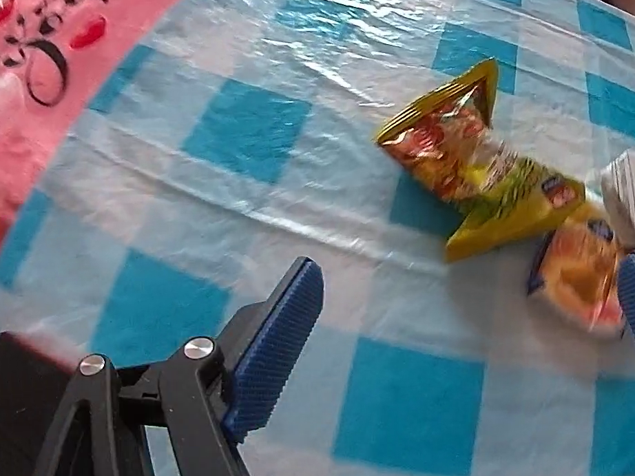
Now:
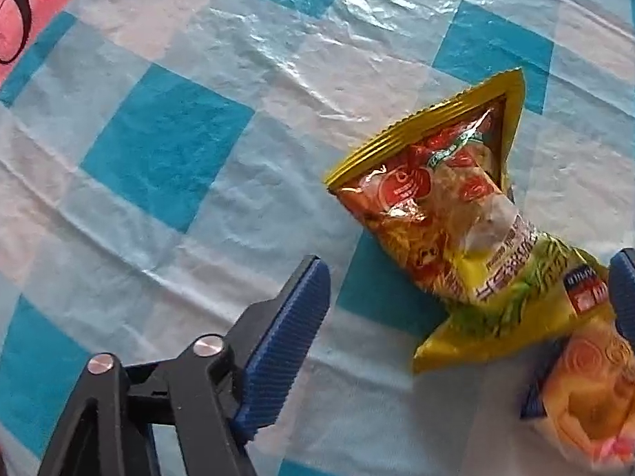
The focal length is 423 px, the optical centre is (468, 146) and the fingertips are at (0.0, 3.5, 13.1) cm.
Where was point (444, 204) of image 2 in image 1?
[455, 141]
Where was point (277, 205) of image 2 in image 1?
[340, 161]
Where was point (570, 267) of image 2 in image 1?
[544, 177]
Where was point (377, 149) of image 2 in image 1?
[404, 117]
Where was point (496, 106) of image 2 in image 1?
[479, 84]
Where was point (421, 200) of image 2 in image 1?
[439, 145]
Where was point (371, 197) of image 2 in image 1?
[406, 145]
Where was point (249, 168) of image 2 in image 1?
[315, 140]
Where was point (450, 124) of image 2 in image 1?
[450, 98]
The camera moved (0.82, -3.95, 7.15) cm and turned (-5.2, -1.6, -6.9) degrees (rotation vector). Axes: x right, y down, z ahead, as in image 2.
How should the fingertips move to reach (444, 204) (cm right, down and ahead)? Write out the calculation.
Match in image 1: (455, 141)
Lens distortion: small
With the camera's turn undone = (455, 141) rotated by (5.2, 1.6, 6.9) degrees = (470, 102)
Disparity in y = 102 − 204 = -102 px
Pixels from centre = 102 − 146 = -44 px
Depth = (focal length × move down − pixels from centre × move ahead) ÷ disparity = (423 × (-3.95) − (-44) × 7.15) ÷ (-102) = (-1670.85 − (-314.6)) ÷ (-102) = -1356.25 ÷ (-102) = 13.3 cm
Right of the camera = (x − centre x) × depth ÷ focal length = (444 − 468) × 13.3 ÷ 423 = -0.8 cm
Down from the camera = (y − centre y) × depth ÷ focal length = (204 − 146) × 13.3 ÷ 423 = 1.8 cm
From the fingertips = (right, down, depth) − fingertips = (-0.8, 1.8, 13.3) − (0.0, 3.5, 13.1) = (-0.8, -1.7, 0.2) cm
Between the fingers? maybe
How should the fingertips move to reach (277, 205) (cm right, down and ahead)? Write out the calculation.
Match in image 1: (340, 161)
Lens distortion: noticeable, but triangulation still works here
With the camera's turn undone = (340, 161) rotated by (5.2, 1.6, 6.9) degrees = (354, 108)
Disparity in y = 108 − 205 = -97 px
Pixels from centre = 108 − 146 = -38 px
Depth = (focal length × move down − pixels from centre × move ahead) ÷ disparity = (423 × (-3.95) − (-38) × 7.15) ÷ (-97) = (-1670.85 − (-271.7)) ÷ (-97) = -1399.15 ÷ (-97) = 14.4 cm
Right of the camera ≈ -7.1 cm
Down from the camera ≈ 2.2 cm
From the fingertips = (right, down, depth) − fingertips = (-7.1, 2.2, 14.4) − (0.0, 3.5, 13.1) = (-7.1, -1.3, 1.3) cm
Between the fingers? no
